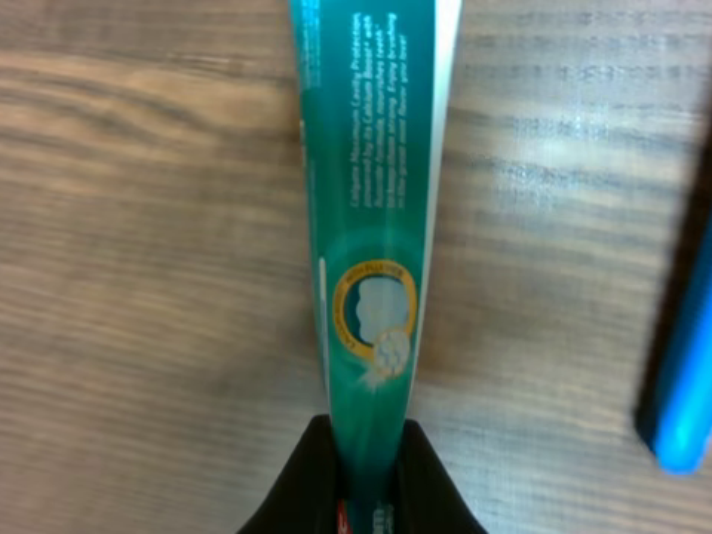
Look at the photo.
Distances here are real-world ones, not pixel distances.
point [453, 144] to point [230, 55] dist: 2.1 inches
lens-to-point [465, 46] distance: 4.0 inches
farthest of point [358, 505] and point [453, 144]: point [453, 144]
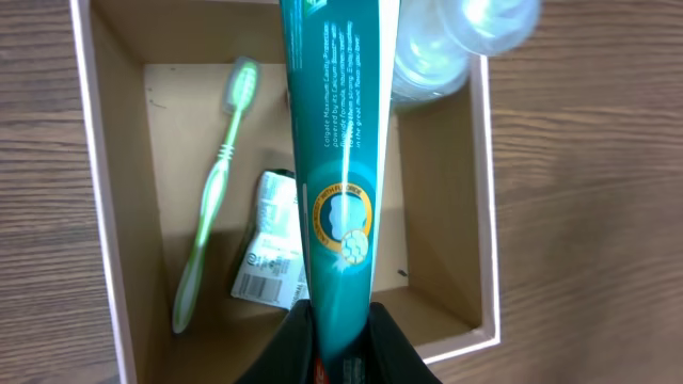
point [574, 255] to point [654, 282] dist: 5.0 inches
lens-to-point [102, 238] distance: 5.2 inches
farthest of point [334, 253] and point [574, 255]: point [574, 255]
